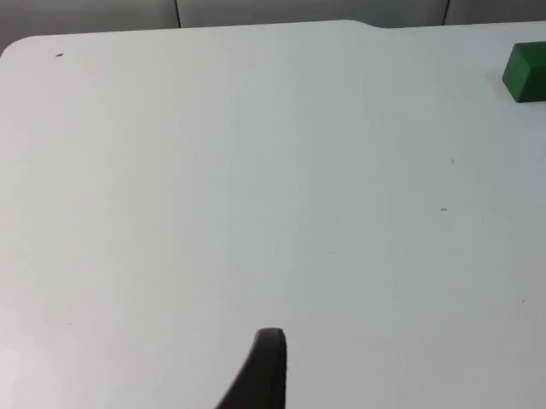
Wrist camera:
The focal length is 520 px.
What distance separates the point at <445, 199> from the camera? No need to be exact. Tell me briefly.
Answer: The camera is separated from the point at <445, 199> by 53 cm.
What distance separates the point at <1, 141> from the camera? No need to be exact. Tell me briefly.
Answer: The camera is separated from the point at <1, 141> by 61 cm.
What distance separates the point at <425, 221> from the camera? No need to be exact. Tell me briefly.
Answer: The camera is separated from the point at <425, 221> by 51 cm.
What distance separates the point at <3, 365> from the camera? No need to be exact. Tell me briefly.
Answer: The camera is separated from the point at <3, 365> by 43 cm.
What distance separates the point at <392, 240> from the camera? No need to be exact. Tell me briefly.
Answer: The camera is separated from the point at <392, 240> by 50 cm.
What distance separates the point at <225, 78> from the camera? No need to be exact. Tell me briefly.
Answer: The camera is separated from the point at <225, 78> by 68 cm.
